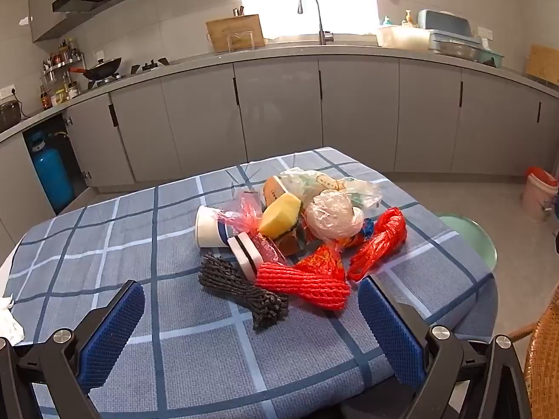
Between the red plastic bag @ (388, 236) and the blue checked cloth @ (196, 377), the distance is 0.295 m.
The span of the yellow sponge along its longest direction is 0.067 m.
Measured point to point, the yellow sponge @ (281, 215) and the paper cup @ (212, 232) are 0.105 m apart.
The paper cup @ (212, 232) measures 0.049 m across.
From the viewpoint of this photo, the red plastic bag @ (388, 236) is 0.321 m away.
